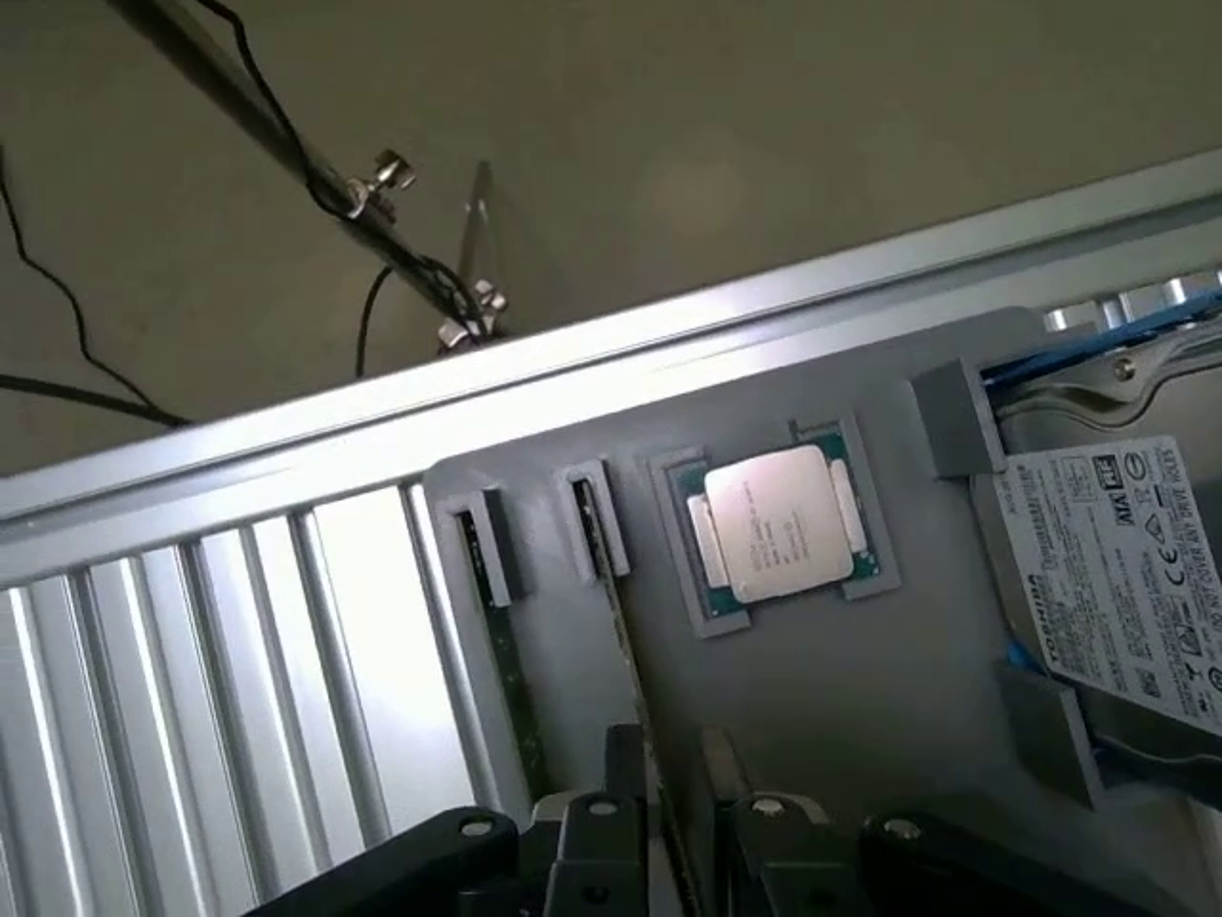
distance camera to the processor chip = 22.6 centimeters
the processor chip real width = 3.7 centimeters
range the grey tray at pixel (858, 707) to the ram at pixel (621, 631) = 8.1 centimeters
